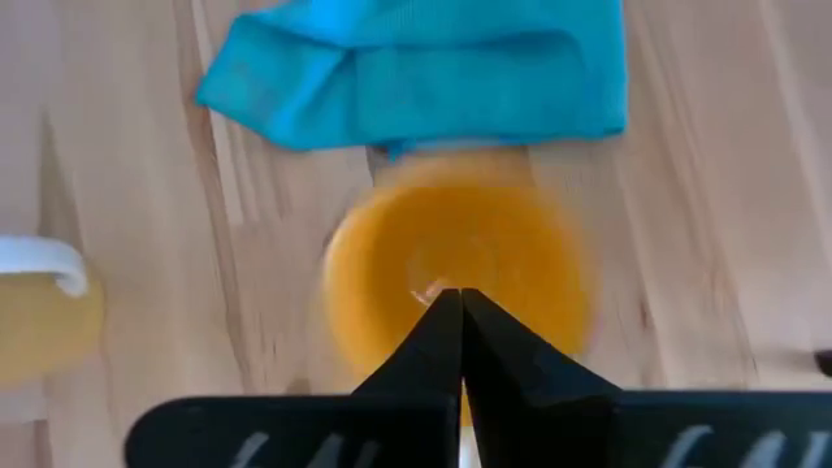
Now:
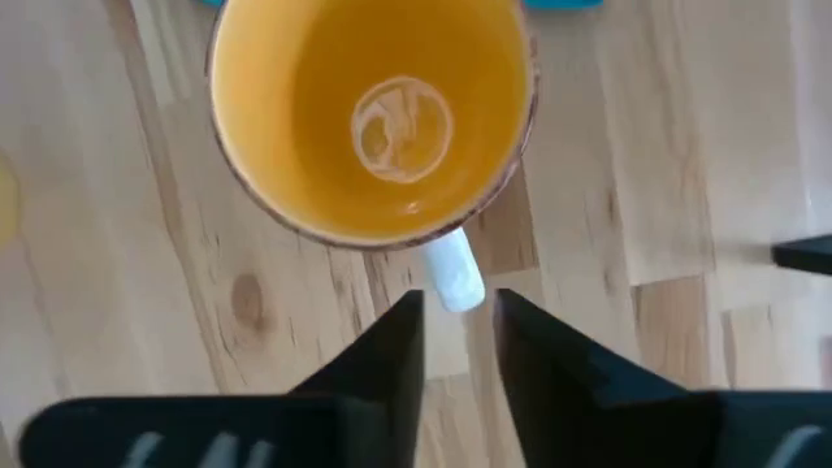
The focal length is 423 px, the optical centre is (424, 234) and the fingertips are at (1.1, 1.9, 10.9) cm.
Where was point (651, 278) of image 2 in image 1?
[689, 381]
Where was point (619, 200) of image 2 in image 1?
[651, 308]
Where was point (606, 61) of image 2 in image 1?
[627, 183]
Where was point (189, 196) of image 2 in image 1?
[250, 308]
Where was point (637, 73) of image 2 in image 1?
[658, 192]
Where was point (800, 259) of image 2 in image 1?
out of view
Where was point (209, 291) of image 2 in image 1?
[263, 390]
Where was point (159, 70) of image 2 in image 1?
[233, 198]
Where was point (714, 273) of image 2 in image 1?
[756, 378]
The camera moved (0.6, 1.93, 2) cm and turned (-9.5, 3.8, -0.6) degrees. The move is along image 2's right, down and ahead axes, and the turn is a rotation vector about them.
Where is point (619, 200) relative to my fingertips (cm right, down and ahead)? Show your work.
Match in image 1: (651, 308)
Lens distortion: small
Corrected for the turn = (651, 308) rotated by (9.5, -3.8, 0.6) degrees = (613, 238)
Disparity in y = 238 - 200 = 38 px
Pixels from centre = 238 - 234 = 4 px
Depth = (focal length × move down - pixels from centre × move ahead) / disparity = (423 × 1.93 - 4 × 2) / 38 = (816.39 - 8) / 38 = 808.39 / 38 = 21.3 cm
Right of the camera = (x - centre x) × depth / focal length = (619 - 424) × 21.3 / 423 = 9.8 cm
Down from the camera = (y - centre y) × depth / focal length = (200 - 234) × 21.3 / 423 = -1.7 cm
From the fingertips = (right, down, depth) - fingertips = (9.8, -1.7, 21.3) - (1.1, 1.9, 10.9) = (8.7, -3.6, 10.4) cm
Is that point where the fingertips would close? no
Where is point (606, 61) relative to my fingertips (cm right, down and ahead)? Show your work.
Match in image 1: (627, 183)
Lens distortion: small
Corrected for the turn = (627, 183) rotated by (9.5, -3.8, 0.6) degrees = (600, 114)
Disparity in y = 114 - 61 = 53 px
Pixels from centre = 114 - 234 = -120 px
Depth = (focal length × move down - pixels from centre × move ahead) / disparity = (423 × 1.93 - (-120) × 2) / 53 = (816.39 - (-240)) / 53 = 1056.39 / 53 = 19.9 cm
Right of the camera = (x - centre x) × depth / focal length = (606 - 424) × 19.9 / 423 = 8.6 cm
Down from the camera = (y - centre y) × depth / focal length = (61 - 234) × 19.9 / 423 = -8.1 cm
From the fingertips = (right, down, depth) - fingertips = (8.6, -8.1, 19.9) - (1.1, 1.9, 10.9) = (7.5, -10.0, 9.0) cm
Is that point where the fingertips would close? no
